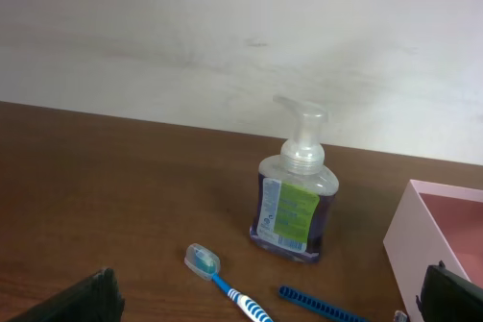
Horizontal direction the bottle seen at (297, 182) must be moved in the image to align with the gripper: left.
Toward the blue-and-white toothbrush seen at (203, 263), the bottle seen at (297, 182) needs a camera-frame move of 9.0 cm left, 7.9 cm down and 0.7 cm forward.
